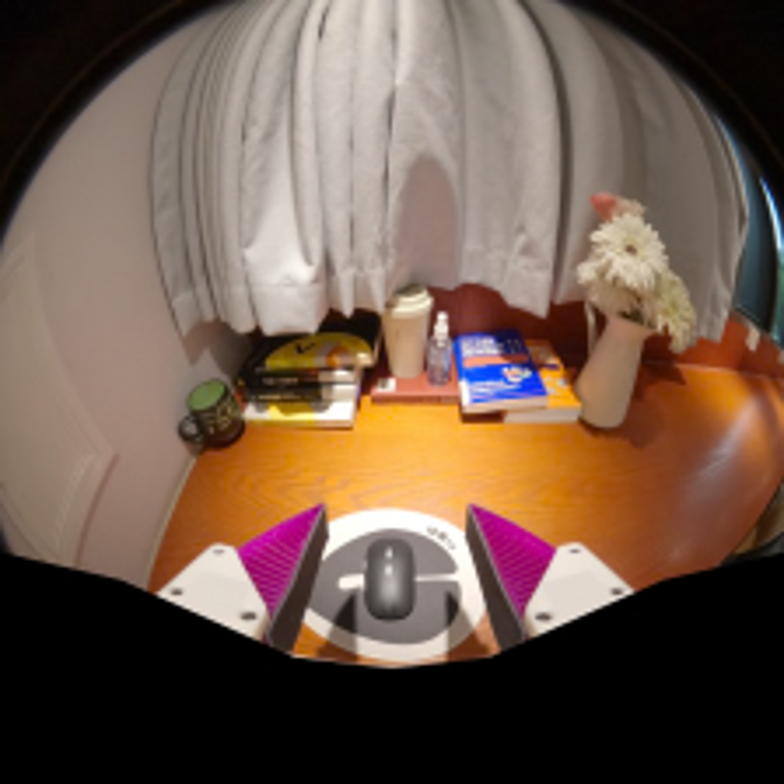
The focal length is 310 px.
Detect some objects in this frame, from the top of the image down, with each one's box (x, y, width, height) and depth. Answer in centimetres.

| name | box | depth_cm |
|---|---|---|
| beige travel cup | [382, 284, 52, 94] | 48.9 |
| clear spray bottle | [427, 312, 25, 73] | 50.8 |
| white flower vase | [574, 315, 80, 112] | 43.1 |
| blue book | [455, 329, 91, 84] | 53.7 |
| orange book | [504, 340, 77, 84] | 47.7 |
| red book | [371, 354, 87, 52] | 56.4 |
| dark green mug | [178, 378, 67, 74] | 45.3 |
| black book | [245, 382, 115, 20] | 53.0 |
| round mouse pad | [304, 508, 182, 154] | 28.8 |
| black computer mouse | [364, 539, 52, 81] | 28.1 |

